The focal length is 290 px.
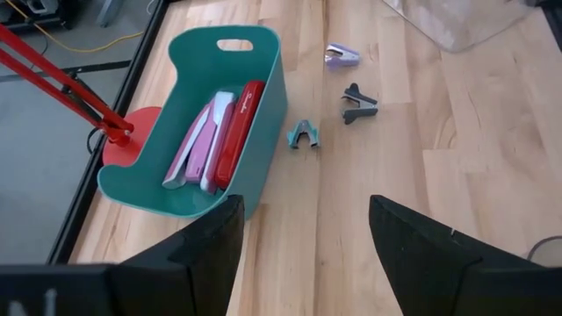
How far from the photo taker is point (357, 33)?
50.6 centimetres

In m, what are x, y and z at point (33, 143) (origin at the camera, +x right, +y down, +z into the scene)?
(-1.715, -0.118, 1.933)

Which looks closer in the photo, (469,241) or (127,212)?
(469,241)

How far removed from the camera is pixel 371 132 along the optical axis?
1.355 feet

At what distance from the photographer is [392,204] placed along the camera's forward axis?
96 millimetres

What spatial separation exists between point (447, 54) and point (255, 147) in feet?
1.119

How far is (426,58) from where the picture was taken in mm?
448

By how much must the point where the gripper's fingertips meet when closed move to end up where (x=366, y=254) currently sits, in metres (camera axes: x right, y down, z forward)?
(0.090, 0.094, 0.231)

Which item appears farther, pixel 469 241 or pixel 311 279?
pixel 311 279

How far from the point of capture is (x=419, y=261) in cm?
7.4

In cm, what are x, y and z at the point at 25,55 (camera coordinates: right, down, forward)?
(-28.3, -11.5, 30.9)

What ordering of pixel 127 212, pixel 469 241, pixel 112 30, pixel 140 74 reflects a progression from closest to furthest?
pixel 469 241
pixel 127 212
pixel 140 74
pixel 112 30

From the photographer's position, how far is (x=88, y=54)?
2.254 meters

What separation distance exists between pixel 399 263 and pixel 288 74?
455 millimetres

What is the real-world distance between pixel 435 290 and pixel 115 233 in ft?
1.582

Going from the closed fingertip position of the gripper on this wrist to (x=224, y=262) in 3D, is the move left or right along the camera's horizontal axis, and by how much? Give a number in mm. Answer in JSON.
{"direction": "left", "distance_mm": 27}

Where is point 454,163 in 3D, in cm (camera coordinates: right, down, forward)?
(22.1, 0.4, 36.5)

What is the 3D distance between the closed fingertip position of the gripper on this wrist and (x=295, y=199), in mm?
285

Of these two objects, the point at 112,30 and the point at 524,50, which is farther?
the point at 112,30

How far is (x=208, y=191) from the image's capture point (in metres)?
0.404

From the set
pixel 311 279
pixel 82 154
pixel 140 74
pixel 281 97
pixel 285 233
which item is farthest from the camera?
pixel 82 154

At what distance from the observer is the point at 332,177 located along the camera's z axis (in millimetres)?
395

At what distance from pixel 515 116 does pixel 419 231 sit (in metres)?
0.413

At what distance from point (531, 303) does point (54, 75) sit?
44.3 centimetres

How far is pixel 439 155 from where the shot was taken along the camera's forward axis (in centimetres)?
37.4

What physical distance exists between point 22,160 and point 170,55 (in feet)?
7.053

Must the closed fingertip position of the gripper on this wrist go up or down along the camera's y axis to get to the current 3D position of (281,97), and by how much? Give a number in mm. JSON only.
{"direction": "up", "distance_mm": 110}
